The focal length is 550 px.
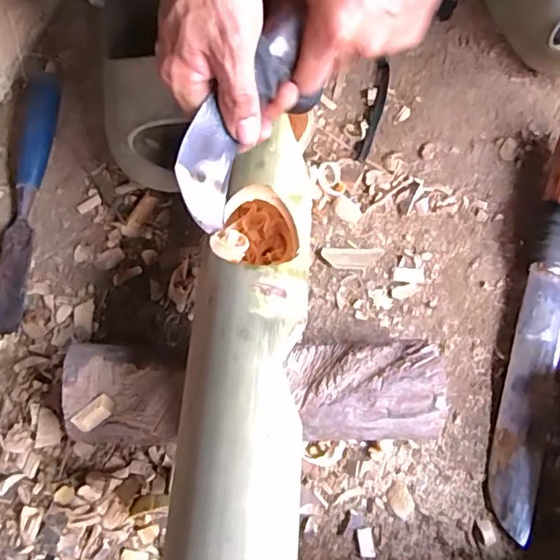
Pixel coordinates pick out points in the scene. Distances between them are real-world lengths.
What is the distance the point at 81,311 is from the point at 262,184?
0.637ft

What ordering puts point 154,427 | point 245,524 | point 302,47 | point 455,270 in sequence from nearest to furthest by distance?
point 245,524
point 302,47
point 154,427
point 455,270

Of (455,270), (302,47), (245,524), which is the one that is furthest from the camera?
(455,270)

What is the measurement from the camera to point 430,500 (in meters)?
0.417

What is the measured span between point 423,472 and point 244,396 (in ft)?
0.636

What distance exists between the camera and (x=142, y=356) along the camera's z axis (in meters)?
0.395

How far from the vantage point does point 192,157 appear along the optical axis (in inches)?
13.39

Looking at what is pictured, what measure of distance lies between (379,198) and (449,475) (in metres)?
0.241

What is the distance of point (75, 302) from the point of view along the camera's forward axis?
0.460 metres

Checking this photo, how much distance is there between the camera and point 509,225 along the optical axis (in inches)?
19.17

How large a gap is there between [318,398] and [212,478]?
0.116 metres

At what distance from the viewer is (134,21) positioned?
510 millimetres

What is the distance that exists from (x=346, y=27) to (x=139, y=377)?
10.27 inches

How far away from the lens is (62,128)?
51.6cm

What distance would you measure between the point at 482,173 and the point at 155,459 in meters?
0.374

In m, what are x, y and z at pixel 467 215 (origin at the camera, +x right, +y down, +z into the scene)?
(0.166, -0.056, 0.493)

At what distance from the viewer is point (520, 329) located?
0.446m

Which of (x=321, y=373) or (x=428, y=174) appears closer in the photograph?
(x=321, y=373)

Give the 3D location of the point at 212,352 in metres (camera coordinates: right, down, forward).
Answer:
(-0.040, 0.043, 0.324)

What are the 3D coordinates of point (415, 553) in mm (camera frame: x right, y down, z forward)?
(101, 205, 404)

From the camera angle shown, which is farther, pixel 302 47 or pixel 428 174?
pixel 428 174

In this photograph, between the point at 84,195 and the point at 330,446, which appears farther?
the point at 84,195

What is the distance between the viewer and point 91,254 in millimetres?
477
